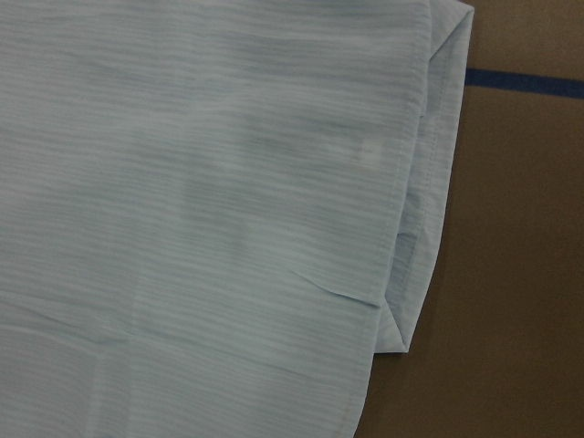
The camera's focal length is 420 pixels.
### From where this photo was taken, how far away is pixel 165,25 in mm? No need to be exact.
about 276mm

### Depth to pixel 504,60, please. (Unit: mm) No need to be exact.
about 233mm

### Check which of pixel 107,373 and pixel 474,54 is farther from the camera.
pixel 107,373

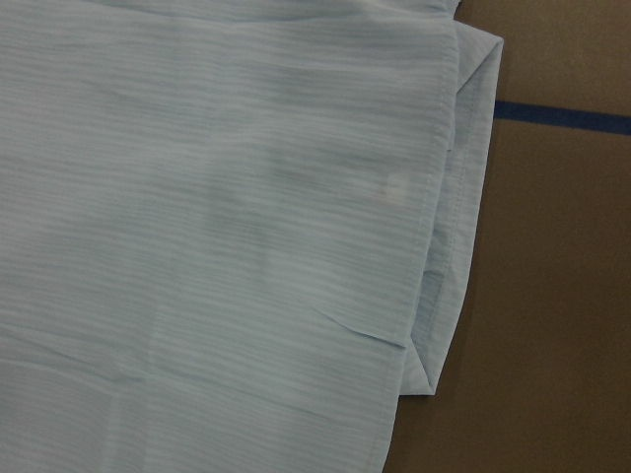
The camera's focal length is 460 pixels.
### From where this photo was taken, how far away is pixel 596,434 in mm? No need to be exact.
about 237mm

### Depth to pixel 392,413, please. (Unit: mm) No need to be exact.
about 258mm

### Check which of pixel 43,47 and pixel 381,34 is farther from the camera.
pixel 43,47

